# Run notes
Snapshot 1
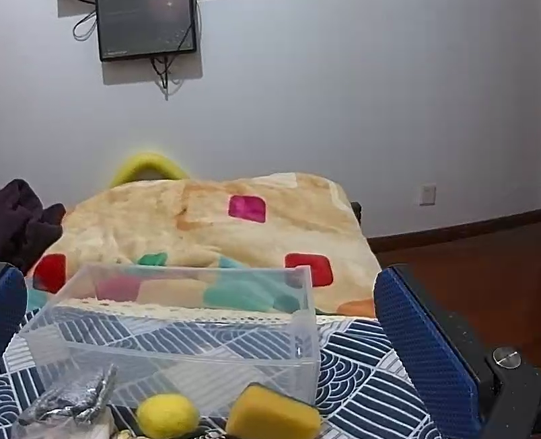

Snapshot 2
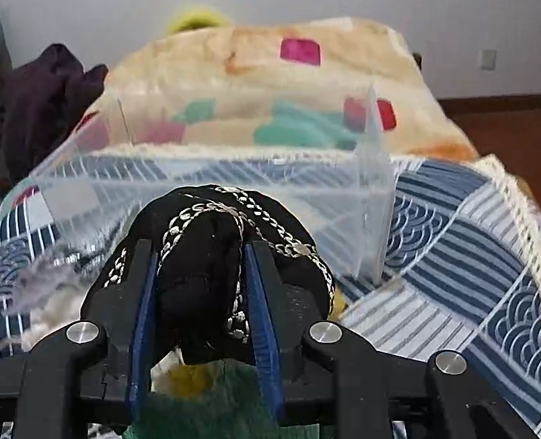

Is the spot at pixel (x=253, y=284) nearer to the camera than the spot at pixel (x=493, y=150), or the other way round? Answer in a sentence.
The spot at pixel (x=253, y=284) is nearer the lens.
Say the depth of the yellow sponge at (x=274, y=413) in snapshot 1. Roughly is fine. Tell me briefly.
Depth: 283 millimeters.
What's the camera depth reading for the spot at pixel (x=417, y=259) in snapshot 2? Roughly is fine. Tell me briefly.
Maybe 286 millimeters.
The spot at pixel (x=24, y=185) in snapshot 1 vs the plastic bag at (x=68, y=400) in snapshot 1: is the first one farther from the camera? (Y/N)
Y
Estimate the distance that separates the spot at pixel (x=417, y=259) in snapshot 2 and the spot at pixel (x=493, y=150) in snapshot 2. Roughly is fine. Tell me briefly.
About 1492 millimeters apart.
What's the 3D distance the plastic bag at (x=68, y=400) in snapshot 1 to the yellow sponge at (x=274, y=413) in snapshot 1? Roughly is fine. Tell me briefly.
Around 149 millimeters.
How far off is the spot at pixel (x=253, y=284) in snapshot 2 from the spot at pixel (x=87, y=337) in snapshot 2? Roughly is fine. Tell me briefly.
Best guess: 43 millimeters.
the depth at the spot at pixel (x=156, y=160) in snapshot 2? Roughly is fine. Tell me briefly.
425 millimeters from the camera.
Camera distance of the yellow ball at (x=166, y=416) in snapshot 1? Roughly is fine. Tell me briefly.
Roughly 286 millimeters from the viewpoint.
